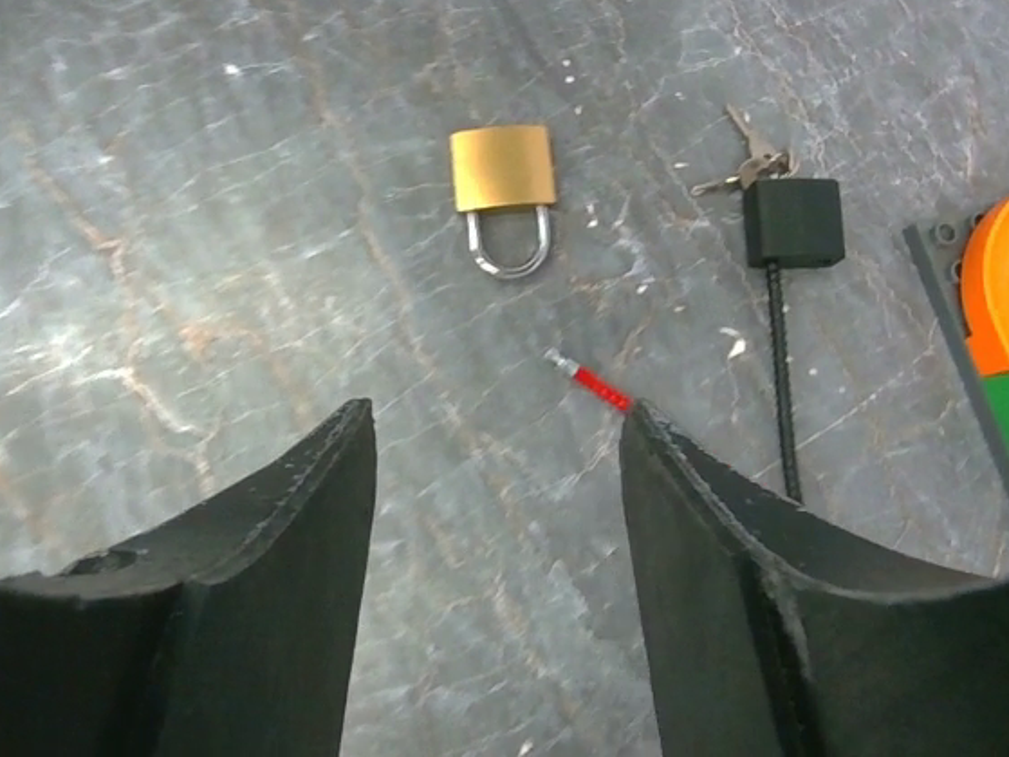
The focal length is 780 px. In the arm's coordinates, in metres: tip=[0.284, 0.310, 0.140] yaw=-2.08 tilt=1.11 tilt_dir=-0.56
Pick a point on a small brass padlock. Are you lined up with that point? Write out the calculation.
Small brass padlock: pixel (502, 156)
Going straight down, the gripper lands at: (464, 454)
Offset right in the image ≈ 0.012 m
Offset up in the image ≈ 0.108 m
Image right, in the arm's axes = (cos(yaw), sin(yaw)) = (cos(-2.08), sin(-2.08)) = (-0.487, -0.873)
Image up, in the arm's axes = (-sin(yaw), cos(yaw)) = (0.873, -0.487)
Move = offset right × image right + offset up × image up = 0.012 × (-0.487, -0.873) + 0.108 × (0.873, -0.487) = (0.088, -0.063) m
Goal = tip + move = (0.284, 0.310) + (0.088, -0.063) = (0.372, 0.247) m
Distance to move = √(0.088² + (-0.063)²) = 0.108 m
Lined up (within 0.02 m)? 0.108 ≥ 0.02, so no
